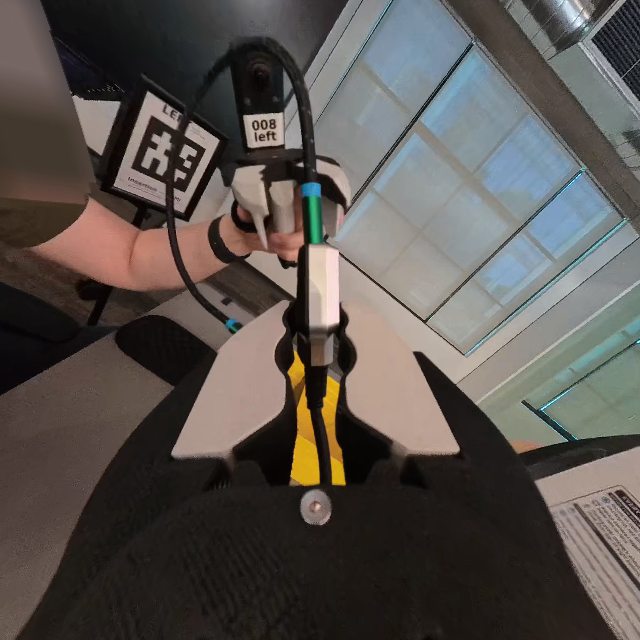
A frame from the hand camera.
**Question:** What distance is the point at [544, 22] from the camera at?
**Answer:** 64.4 inches or so.

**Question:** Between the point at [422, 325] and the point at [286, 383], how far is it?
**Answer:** Roughly 132.1 inches in a straight line.

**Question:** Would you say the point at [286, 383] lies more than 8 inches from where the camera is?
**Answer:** no

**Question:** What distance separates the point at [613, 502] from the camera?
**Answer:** Close to 12.1 inches.

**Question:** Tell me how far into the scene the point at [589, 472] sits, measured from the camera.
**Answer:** The depth is 13.4 inches.

